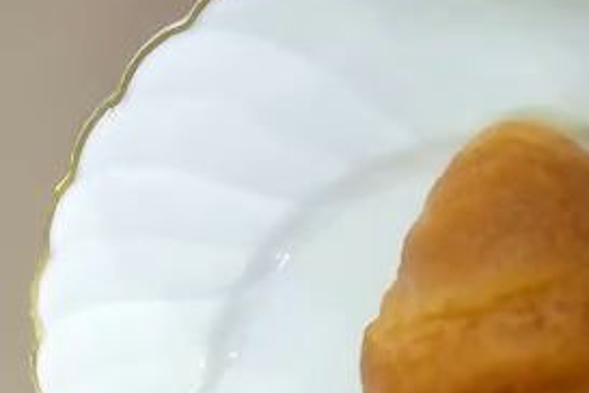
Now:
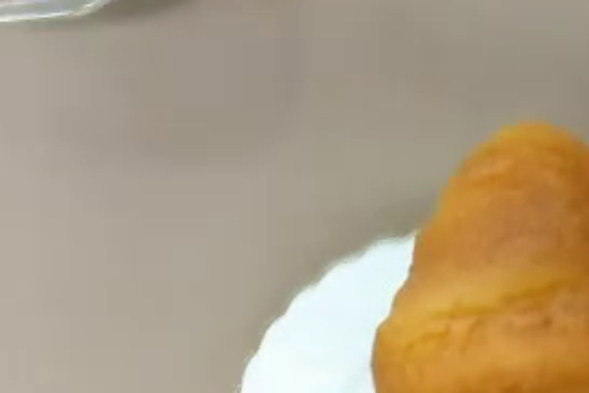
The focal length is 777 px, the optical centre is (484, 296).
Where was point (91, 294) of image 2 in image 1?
out of view
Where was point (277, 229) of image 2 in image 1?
[45, 25]
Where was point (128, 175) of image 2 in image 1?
out of view
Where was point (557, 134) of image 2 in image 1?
moved
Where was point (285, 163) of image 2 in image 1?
out of view
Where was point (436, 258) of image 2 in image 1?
moved
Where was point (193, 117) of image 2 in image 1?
out of view
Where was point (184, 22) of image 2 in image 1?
out of view
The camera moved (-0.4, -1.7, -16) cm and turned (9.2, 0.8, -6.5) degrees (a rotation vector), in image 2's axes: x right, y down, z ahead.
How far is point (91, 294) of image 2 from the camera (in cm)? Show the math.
Same point in image 1: out of view, so can't triangulate
Depth by eye ≈ 32.5 cm
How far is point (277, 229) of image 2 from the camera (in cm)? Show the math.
Same point in image 1: (45, 25)
Lens distortion: too large to triangulate
Depth by eye ≈ 30.1 cm
